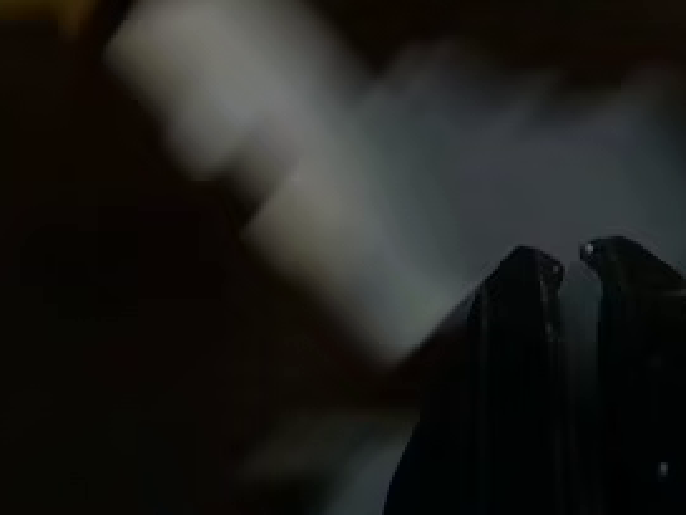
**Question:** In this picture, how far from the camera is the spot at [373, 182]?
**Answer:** ~7.3 inches

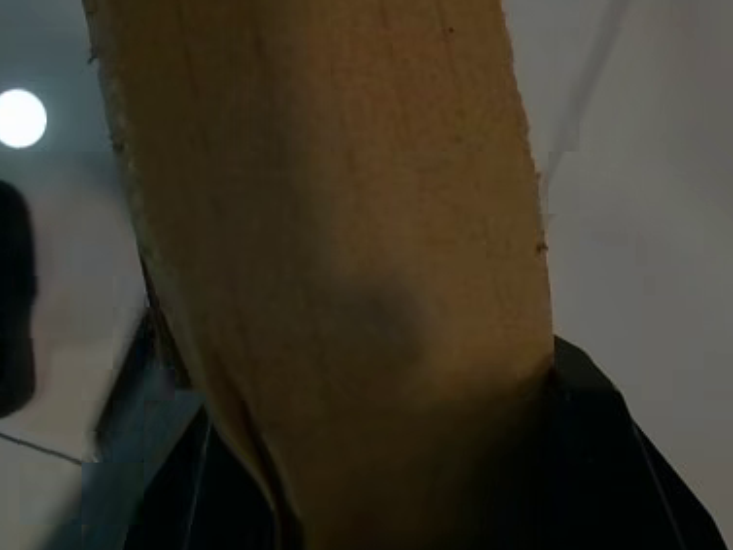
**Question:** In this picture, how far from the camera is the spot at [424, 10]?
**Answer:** ~3.1 inches

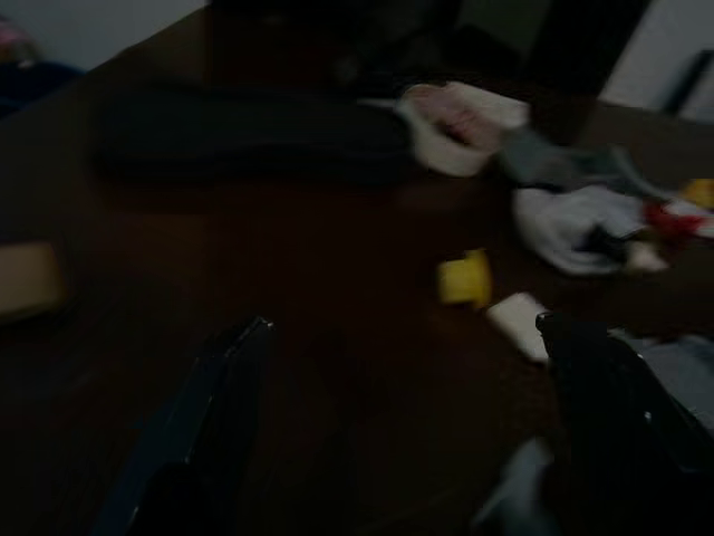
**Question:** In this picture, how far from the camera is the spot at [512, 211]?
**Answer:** ~13.4 inches

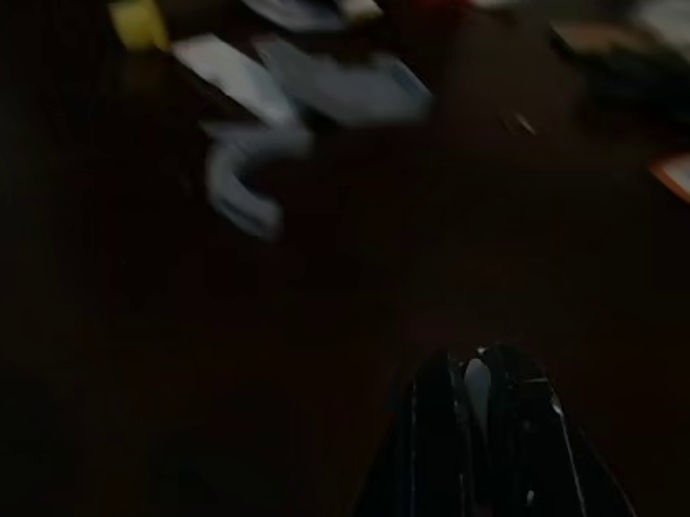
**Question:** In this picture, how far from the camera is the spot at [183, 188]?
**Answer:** ~10.4 inches

